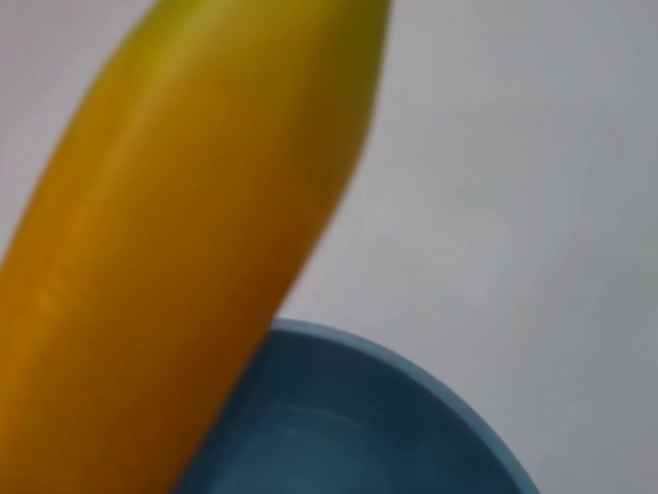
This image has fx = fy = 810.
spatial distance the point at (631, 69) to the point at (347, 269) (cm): 16.5
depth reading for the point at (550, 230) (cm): 34.4
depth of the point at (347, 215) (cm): 38.1
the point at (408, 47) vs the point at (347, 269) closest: point at (347, 269)
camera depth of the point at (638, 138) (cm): 35.6
